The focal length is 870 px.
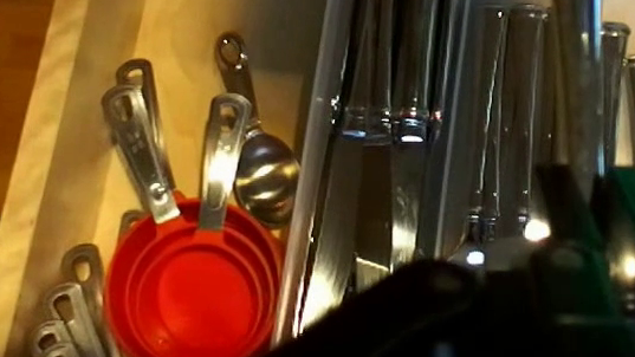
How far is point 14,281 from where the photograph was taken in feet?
1.43

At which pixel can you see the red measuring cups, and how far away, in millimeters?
(194,289), 444 millimeters

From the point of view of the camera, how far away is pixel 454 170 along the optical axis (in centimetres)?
45.6

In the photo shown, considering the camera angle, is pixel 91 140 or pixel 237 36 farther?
pixel 237 36

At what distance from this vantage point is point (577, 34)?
175 mm

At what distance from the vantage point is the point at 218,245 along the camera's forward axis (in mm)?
441

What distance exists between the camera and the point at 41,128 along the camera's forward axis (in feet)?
1.46

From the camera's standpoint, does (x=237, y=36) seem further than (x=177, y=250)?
Yes

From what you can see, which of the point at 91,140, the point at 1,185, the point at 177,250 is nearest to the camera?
the point at 177,250

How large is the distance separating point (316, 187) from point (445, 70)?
3.71 inches

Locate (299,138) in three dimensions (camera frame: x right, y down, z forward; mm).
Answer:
(-9, -22, 491)

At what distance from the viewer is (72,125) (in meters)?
0.46

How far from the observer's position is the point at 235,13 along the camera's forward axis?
51.4 cm

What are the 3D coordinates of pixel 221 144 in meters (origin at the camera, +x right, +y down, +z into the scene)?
(-0.047, -0.017, 0.447)

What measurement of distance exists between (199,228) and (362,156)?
0.298 ft

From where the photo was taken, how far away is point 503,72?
0.47 m

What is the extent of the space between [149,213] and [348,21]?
14.5 cm

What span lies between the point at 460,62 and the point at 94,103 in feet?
0.64
